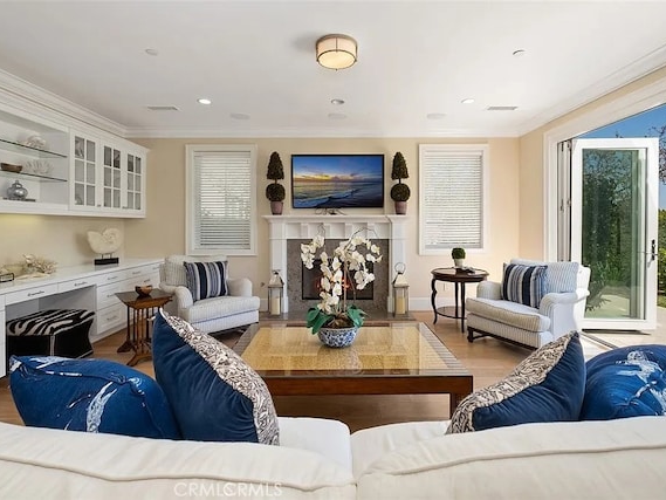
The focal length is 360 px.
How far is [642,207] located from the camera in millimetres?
3763

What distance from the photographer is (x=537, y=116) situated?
445cm

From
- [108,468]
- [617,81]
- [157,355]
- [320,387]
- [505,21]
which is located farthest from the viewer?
[617,81]

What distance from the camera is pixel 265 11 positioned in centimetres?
236

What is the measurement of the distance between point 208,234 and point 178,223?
1.48 feet

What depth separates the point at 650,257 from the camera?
375 centimetres

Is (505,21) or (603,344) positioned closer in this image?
(505,21)

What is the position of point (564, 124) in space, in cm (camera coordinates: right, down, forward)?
(269, -145, 414)

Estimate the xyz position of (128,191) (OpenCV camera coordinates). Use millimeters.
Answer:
(-2676, -767, 4856)

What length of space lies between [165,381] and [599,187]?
481cm

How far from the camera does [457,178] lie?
518cm

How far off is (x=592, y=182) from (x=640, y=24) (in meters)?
2.05

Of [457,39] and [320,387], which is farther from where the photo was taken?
[457,39]

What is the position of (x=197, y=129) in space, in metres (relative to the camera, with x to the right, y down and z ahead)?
(-1.88, -1.67, 5.12)

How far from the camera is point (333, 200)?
5.18 m

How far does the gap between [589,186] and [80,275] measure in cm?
558

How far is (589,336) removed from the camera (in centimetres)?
403

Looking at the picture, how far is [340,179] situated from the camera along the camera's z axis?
5.14 m

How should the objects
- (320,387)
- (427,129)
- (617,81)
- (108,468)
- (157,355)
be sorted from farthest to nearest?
(427,129), (617,81), (320,387), (157,355), (108,468)

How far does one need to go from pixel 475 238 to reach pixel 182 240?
13.9 ft

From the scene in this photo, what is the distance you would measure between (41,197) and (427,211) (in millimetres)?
4553

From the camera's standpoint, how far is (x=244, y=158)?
17.1 feet

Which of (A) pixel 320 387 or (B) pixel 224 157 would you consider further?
(B) pixel 224 157
